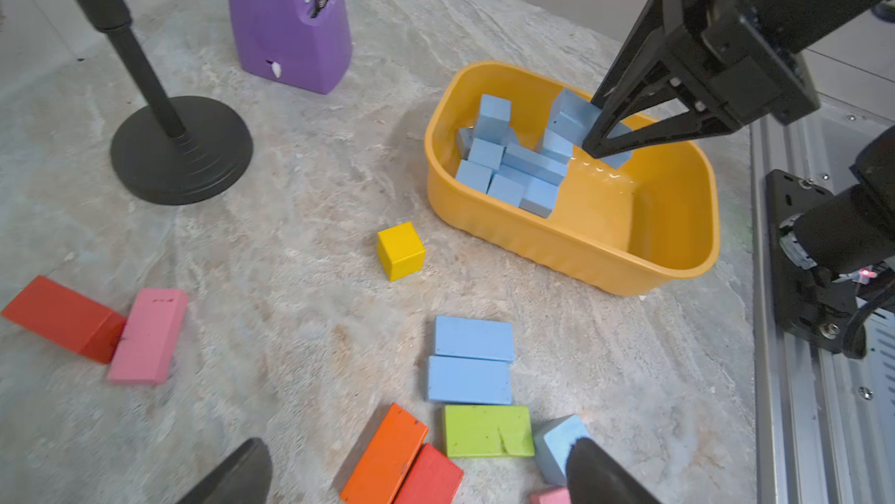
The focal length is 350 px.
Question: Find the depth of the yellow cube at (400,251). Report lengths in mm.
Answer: 266

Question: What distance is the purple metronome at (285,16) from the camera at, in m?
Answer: 0.314

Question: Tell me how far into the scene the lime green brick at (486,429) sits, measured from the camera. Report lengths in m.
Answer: 0.230

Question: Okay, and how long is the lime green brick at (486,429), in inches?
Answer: 2.3

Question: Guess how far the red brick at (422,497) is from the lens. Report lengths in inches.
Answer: 8.2

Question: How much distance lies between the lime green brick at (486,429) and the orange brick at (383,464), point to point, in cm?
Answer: 6.8

